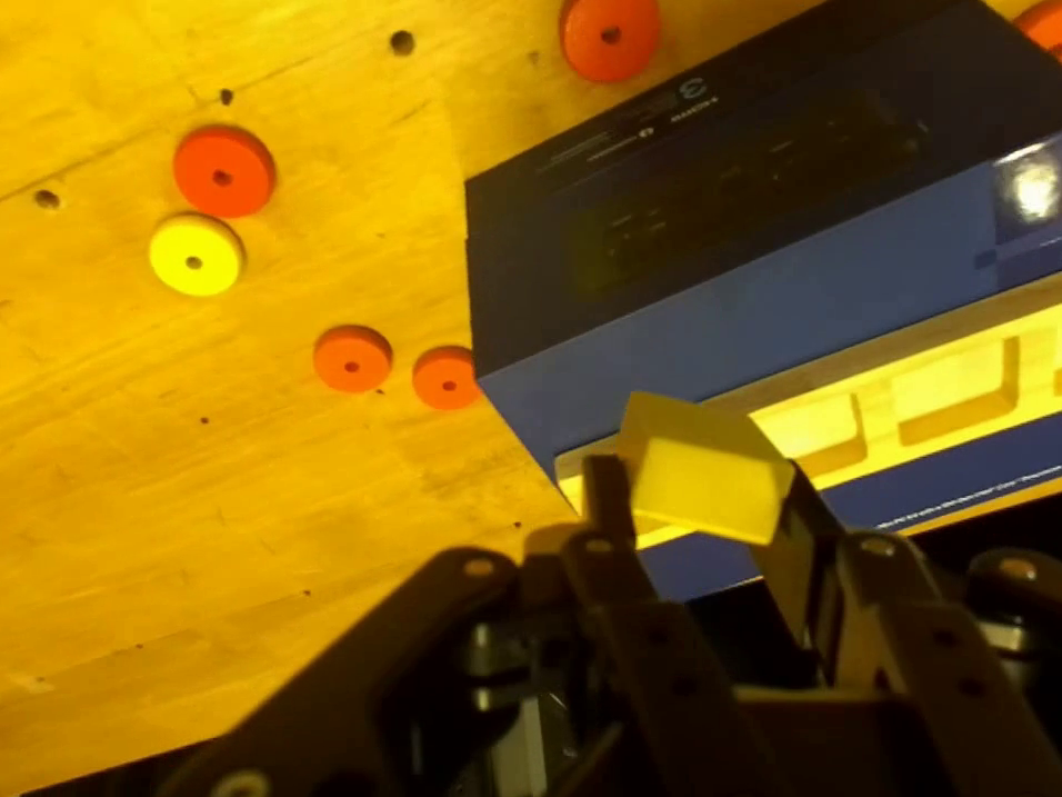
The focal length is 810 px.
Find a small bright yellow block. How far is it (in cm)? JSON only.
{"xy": [712, 476], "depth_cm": 15.2}
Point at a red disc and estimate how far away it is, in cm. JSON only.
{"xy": [223, 168], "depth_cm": 32.2}
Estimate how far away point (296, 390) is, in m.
0.42
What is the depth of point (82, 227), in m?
0.34
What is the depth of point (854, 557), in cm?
12.4
